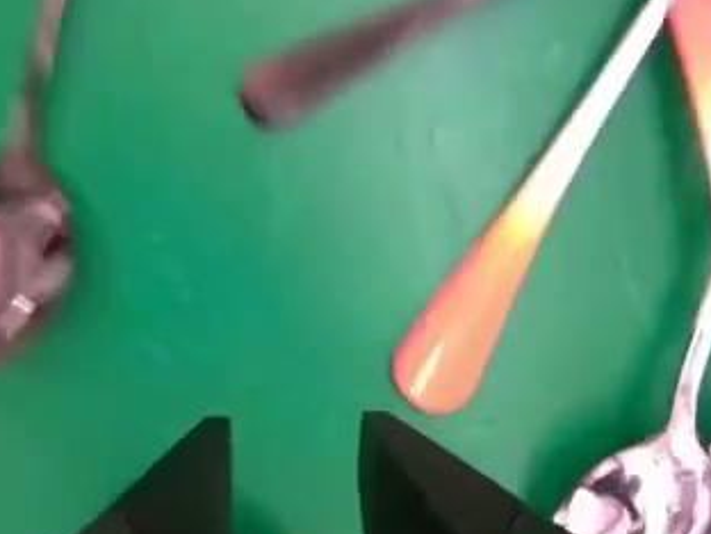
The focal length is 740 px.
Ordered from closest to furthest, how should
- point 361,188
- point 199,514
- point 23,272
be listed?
1. point 199,514
2. point 23,272
3. point 361,188

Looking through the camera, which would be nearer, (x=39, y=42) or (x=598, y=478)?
(x=39, y=42)

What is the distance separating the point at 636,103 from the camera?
8.35 inches

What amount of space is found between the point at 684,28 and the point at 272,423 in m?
0.143

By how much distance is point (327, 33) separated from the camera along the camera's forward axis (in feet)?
0.630

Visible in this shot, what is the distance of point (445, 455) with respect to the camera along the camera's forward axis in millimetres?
94

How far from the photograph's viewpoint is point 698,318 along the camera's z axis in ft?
0.718

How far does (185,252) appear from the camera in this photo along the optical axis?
0.188 meters

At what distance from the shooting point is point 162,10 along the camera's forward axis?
18.3 centimetres

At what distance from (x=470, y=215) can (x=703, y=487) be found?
96mm

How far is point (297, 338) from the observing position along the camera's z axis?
0.196 meters

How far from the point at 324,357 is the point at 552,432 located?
2.64 inches

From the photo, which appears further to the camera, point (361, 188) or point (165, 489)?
point (361, 188)

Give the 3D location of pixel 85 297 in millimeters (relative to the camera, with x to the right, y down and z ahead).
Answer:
(-70, 8, 184)

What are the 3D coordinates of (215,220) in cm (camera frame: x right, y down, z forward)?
(-3.6, -1.2, 18.9)

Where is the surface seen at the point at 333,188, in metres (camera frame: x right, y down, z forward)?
(-0.006, -0.020, 0.195)

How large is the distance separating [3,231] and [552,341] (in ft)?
0.479

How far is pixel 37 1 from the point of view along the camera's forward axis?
177 millimetres

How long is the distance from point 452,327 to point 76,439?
10.5cm

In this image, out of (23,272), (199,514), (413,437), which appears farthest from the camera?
(23,272)

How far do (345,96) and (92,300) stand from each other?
0.273 feet

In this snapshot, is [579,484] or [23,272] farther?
[579,484]

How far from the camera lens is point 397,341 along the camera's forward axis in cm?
20.2
